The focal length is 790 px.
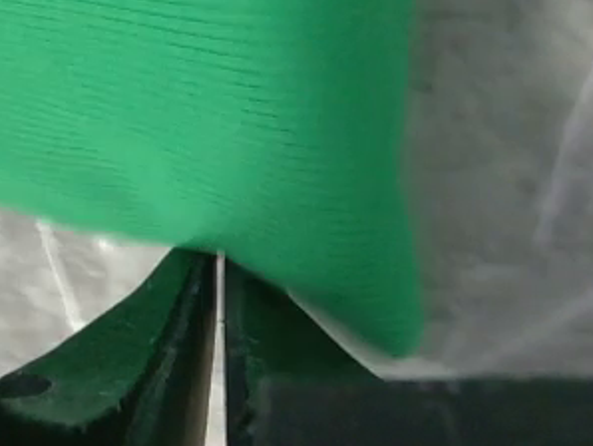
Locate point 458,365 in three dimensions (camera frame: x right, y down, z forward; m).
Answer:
(0.028, 0.024, 0.140)

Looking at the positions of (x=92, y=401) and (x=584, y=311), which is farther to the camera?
(x=584, y=311)

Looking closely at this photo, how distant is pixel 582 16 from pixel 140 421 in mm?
76

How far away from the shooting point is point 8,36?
0.13 meters

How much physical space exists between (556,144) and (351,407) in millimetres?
88

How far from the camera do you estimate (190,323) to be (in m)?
0.11

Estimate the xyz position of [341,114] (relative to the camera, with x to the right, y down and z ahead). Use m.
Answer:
(0.006, -0.015, 0.109)

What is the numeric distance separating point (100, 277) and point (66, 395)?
10.7 cm

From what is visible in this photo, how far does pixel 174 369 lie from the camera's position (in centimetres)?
9.7

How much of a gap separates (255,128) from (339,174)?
0.045 feet

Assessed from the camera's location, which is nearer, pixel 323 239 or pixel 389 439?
pixel 389 439

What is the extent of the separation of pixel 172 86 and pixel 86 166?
1.33 inches

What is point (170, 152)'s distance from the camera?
0.12 metres

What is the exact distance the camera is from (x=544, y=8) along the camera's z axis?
0.348ft

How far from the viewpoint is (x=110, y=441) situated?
0.230 feet

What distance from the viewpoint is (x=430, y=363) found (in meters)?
0.14

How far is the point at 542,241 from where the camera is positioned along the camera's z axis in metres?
0.12

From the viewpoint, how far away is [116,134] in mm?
127

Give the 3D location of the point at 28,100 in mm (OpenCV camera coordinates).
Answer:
(-47, -21, 134)

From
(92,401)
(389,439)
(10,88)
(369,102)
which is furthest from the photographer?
(10,88)

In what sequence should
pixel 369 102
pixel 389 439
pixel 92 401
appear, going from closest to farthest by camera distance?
pixel 389 439 < pixel 92 401 < pixel 369 102
